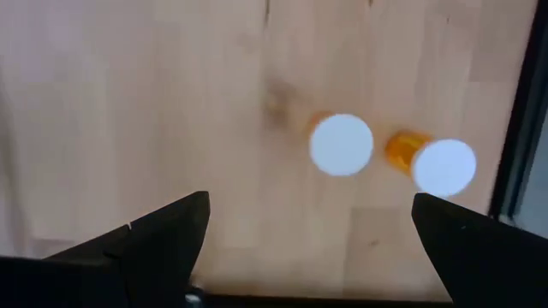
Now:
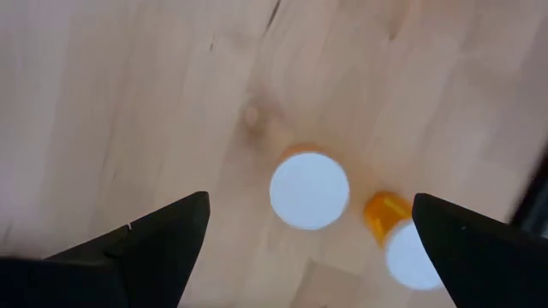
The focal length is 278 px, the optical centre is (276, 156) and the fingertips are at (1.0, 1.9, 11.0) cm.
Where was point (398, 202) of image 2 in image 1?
[411, 136]
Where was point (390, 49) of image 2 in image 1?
[371, 15]
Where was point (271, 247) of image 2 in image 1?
[317, 205]
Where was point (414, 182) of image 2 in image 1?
[419, 117]
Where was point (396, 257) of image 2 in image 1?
[422, 177]
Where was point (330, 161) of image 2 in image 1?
[352, 117]
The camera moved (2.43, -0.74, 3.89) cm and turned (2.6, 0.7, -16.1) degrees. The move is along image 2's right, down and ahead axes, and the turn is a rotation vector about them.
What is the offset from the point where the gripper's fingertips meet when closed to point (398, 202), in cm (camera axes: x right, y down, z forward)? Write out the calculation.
In image 1: (411, 136)
Lens distortion: small
Corrected for the turn = (411, 136) rotated by (-2.6, -0.7, 16.1) degrees = (405, 186)
Shift in y = 186 - 202 = -16 px
Pixels from centre = 186 - 156 = 30 px
Depth = (focal length * move down - pixels from centre * move ahead) / shift = (278 * (-0.74) - 30 * 3.89) / (-16) = (-205.72 - 116.7) / (-16) = -322.42 / (-16) = 20.2 cm
Right of the camera = (x - centre x) * depth / focal length = (398 - 276) * 20.2 / 278 = 8.9 cm
Down from the camera = (y - centre y) * depth / focal length = (202 - 156) * 20.2 / 278 = 3.3 cm
Offset = (right, down, depth) - fingertips = (8.9, 3.3, 20.2) - (1.0, 1.9, 11.0) = (7.9, 1.4, 9.2) cm
Between the fingers? no
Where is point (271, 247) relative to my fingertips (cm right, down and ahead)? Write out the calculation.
In image 1: (317, 205)
Lens distortion: small
Corrected for the turn = (317, 205) rotated by (-2.6, -0.7, 16.1) degrees = (297, 227)
Shift in x = 297 - 271 = 26 px
Pixels from centre = 297 - 276 = 21 px
Depth = (focal length * move right - pixels from centre * move ahead) / shift = (278 * 2.43 - 21 * 3.89) / 26 = (675.54 - 81.69) / 26 = 593.85 / 26 = 22.8 cm
Right of the camera = (x - centre x) * depth / focal length = (271 - 276) * 22.8 / 278 = -0.4 cm
Down from the camera = (y - centre y) * depth / focal length = (247 - 156) * 22.8 / 278 = 7.5 cm
Offset = (right, down, depth) - fingertips = (-0.4, 7.5, 22.8) - (1.0, 1.9, 11.0) = (-1.4, 5.6, 11.8) cm
Between the fingers? no
